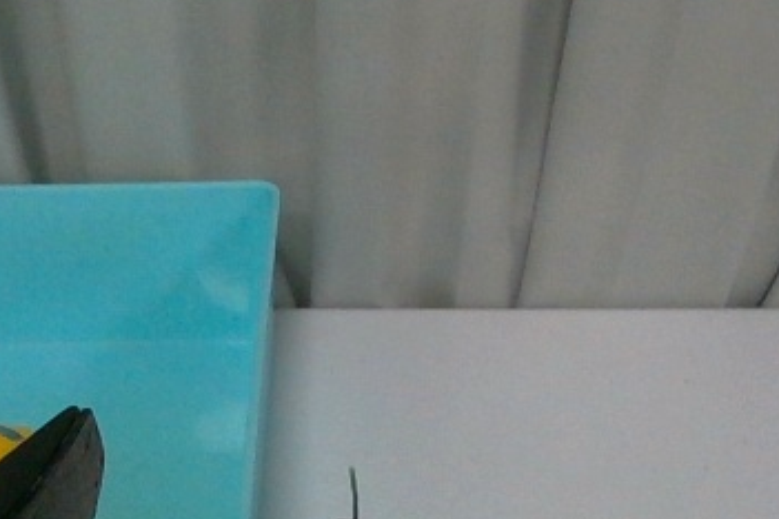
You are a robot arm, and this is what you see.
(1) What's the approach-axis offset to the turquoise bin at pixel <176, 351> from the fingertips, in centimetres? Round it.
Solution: 32 cm
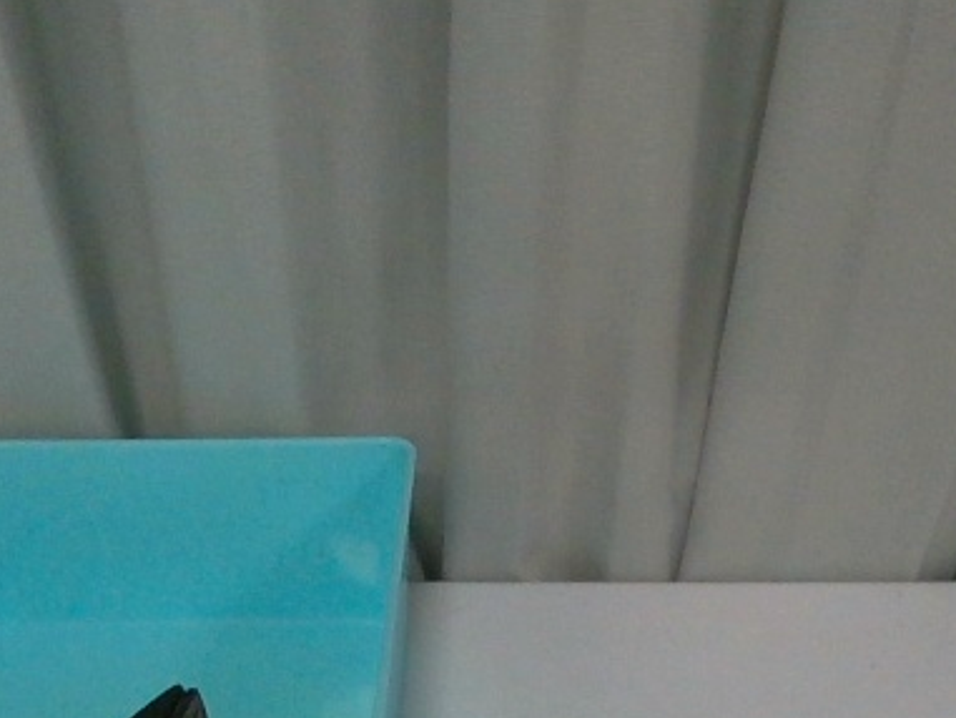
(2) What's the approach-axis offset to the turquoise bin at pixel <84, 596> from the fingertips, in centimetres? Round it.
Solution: 32 cm
